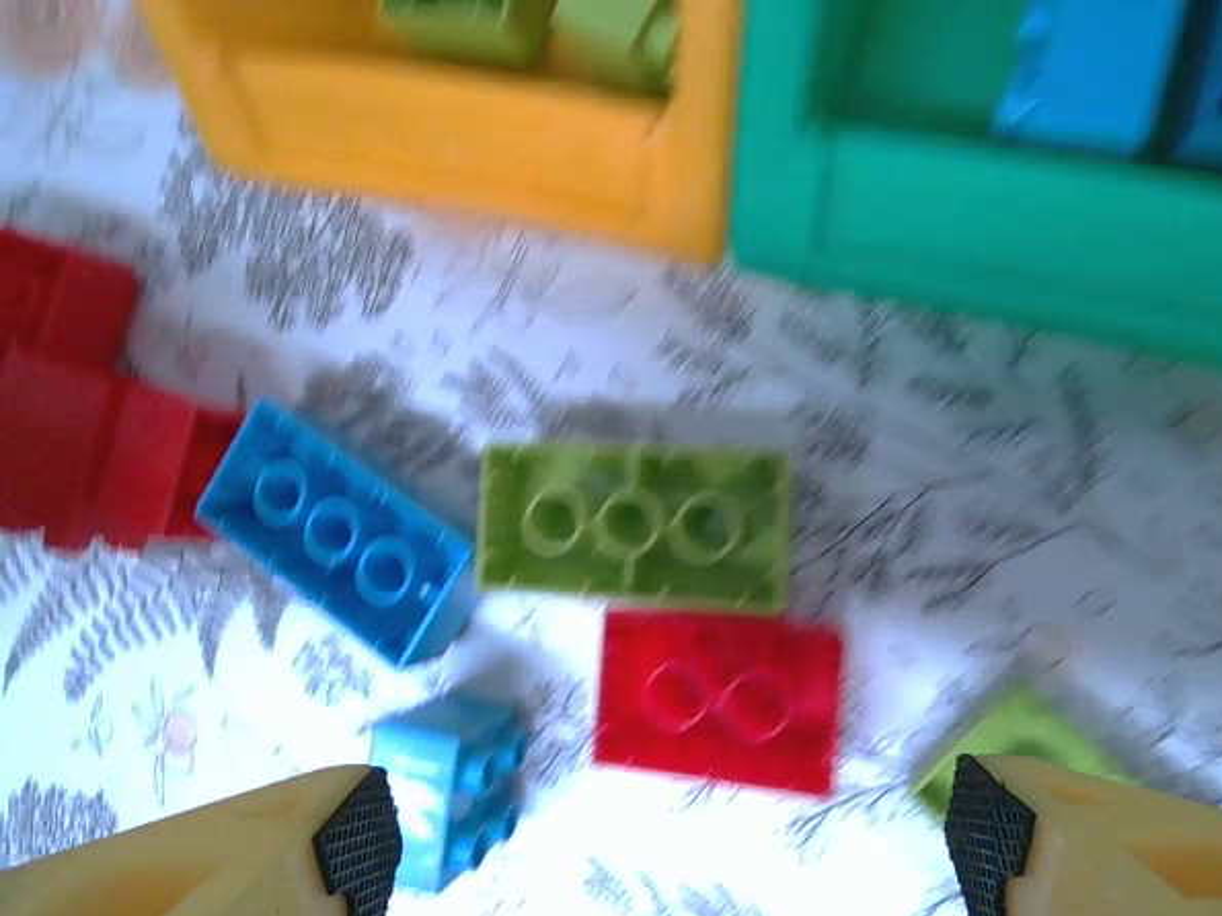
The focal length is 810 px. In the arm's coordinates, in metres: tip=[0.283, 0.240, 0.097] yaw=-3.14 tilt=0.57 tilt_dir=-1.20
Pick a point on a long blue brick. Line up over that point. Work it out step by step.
Long blue brick: at (335, 532)
Spot straight below the gripper: (744, 704)
Gap right in the image ≈ -0.091 m
Gap up in the image ≈ 0.035 m
Image right, in the arm's axes = (cos(yaw), sin(yaw)) = (cos(-3.14), sin(-3.14)) = (-1.000, -0.002)
Image up, in the arm's axes = (-sin(yaw), cos(yaw)) = (0.002, -1.000)
Move = gap right × image right + gap up × image up = -0.091 × (-1.000, -0.002) + 0.035 × (0.002, -1.000) = (0.091, -0.035) m
Target = tip + move = (0.283, 0.240) + (0.091, -0.035) = (0.374, 0.205) m
Distance to move = √(0.091² + (-0.035)²) = 0.097 m
Lined up already (within 0.02 m)? 0.097 ≥ 0.02, so no
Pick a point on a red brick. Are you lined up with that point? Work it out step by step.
Red brick: at (719, 697)
Spot straight below the gripper: (744, 704)
Gap right in the image ≈ -0.005 m
Gap up in the image ≈ 0.001 m
Image right, in the arm's axes = (cos(yaw), sin(yaw)) = (cos(-3.14), sin(-3.14)) = (-1.000, -0.002)
Image up, in the arm's axes = (-sin(yaw), cos(yaw)) = (0.002, -1.000)
Move = gap right × image right + gap up × image up = -0.005 × (-1.000, -0.002) + 0.001 × (0.002, -1.000) = (0.005, -0.001) m
Target = tip + move = (0.283, 0.240) + (0.005, -0.001) = (0.288, 0.239) m
Distance to move = √(0.005² + (-0.001)²) = 0.005 m
Lined up (within 0.02 m)? 0.005 < 0.02, so yes
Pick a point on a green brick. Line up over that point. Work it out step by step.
Green brick: at (633, 526)
Spot straight below the gripper: (744, 704)
Gap right in the image ≈ -0.022 m
Gap up in the image ≈ 0.035 m
Image right, in the arm's axes = (cos(yaw), sin(yaw)) = (cos(-3.14), sin(-3.14)) = (-1.000, -0.002)
Image up, in the arm's axes = (-sin(yaw), cos(yaw)) = (0.002, -1.000)
Move = gap right × image right + gap up × image up = -0.022 × (-1.000, -0.002) + 0.035 × (0.002, -1.000) = (0.022, -0.035) m
Target = tip + move = (0.283, 0.240) + (0.022, -0.035) = (0.305, 0.205) m
Distance to move = √(0.022² + (-0.035)²) = 0.041 m
Lined up already (within 0.02 m)? 0.041 ≥ 0.02, so no
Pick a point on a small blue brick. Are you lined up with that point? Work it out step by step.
Small blue brick: at (448, 781)
Spot straight below the gripper: (744, 704)
Gap right in the image ≈ -0.057 m
Gap up in the image ≈ -0.015 m
Image right, in the arm's axes = (cos(yaw), sin(yaw)) = (cos(-3.14), sin(-3.14)) = (-1.000, -0.002)
Image up, in the arm's axes = (-sin(yaw), cos(yaw)) = (0.002, -1.000)
Move = gap right × image right + gap up × image up = -0.057 × (-1.000, -0.002) + (-0.015) × (0.002, -1.000) = (0.057, 0.015) m
Target = tip + move = (0.283, 0.240) + (0.057, 0.015) = (0.340, 0.255) m
Distance to move = √(0.057² + 0.015²) = 0.059 m
Lined up (within 0.02 m)? 0.059 ≥ 0.02, so no
